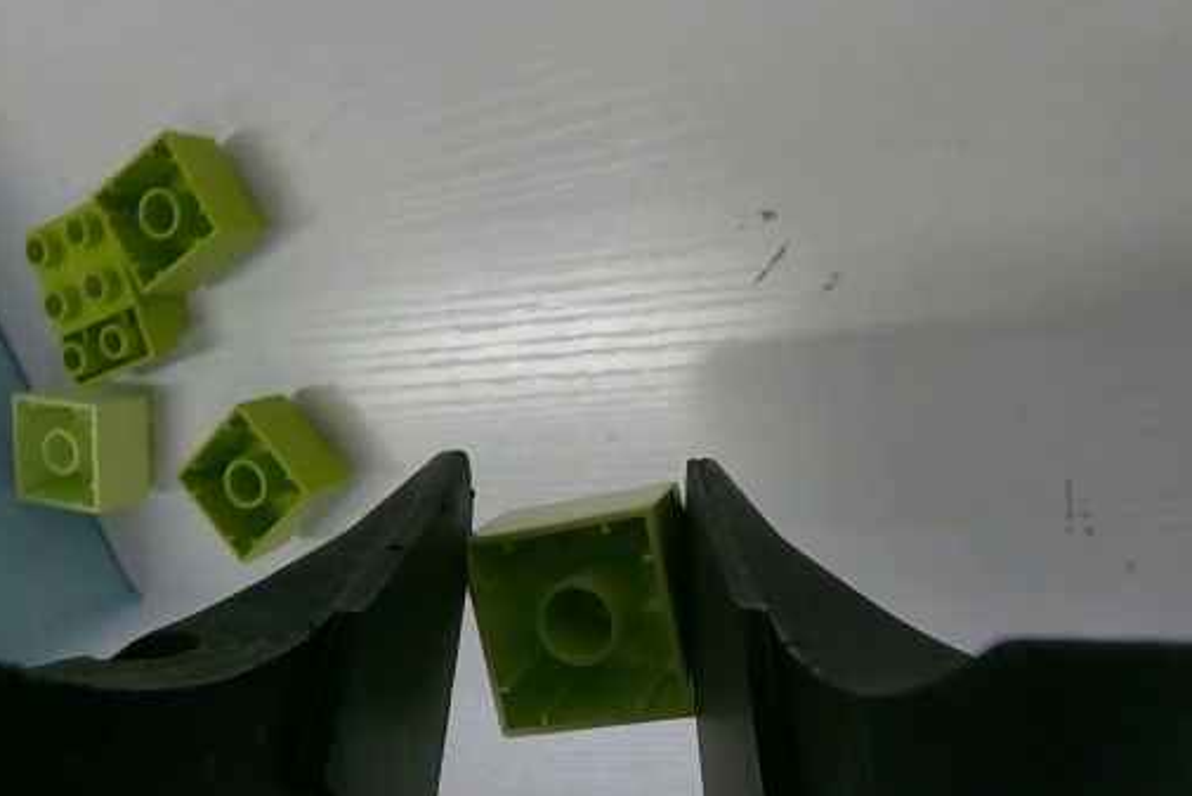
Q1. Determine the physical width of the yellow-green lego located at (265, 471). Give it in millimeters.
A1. Around 37 millimeters.

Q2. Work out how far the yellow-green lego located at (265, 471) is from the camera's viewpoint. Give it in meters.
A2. Around 0.244 meters.

